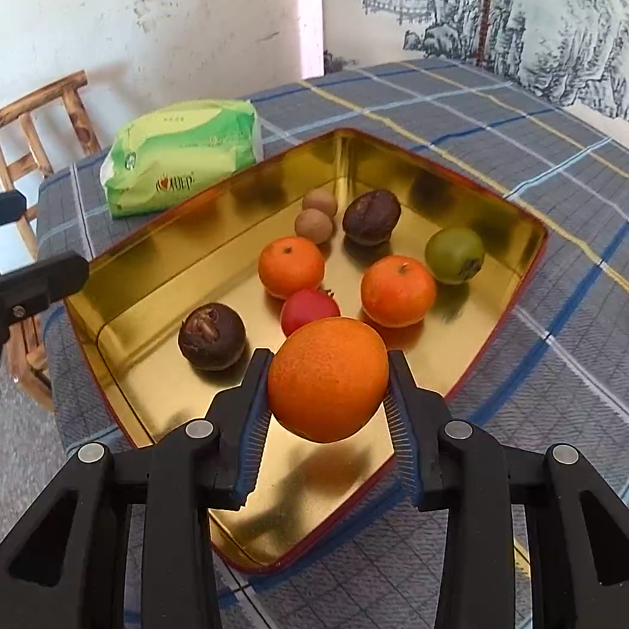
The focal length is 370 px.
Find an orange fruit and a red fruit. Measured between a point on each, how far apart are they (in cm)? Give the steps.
Orange fruit: pixel (330, 369), depth ~ 9.5 cm
Red fruit: pixel (303, 307), depth ~ 18.4 cm
Offset across the image ~ 1.4 cm
Depth offset = 18.4 - 9.5 = 8.9 cm
Total distance = sqrt(offset across the image**2 + depth offset**2) = sqrt(1.4**2 + 8.9**2) = 9.0 cm
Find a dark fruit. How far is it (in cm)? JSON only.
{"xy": [213, 331], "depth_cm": 17.6}
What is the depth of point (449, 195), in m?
0.243
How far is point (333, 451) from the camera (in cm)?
15.9
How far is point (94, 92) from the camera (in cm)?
71.1
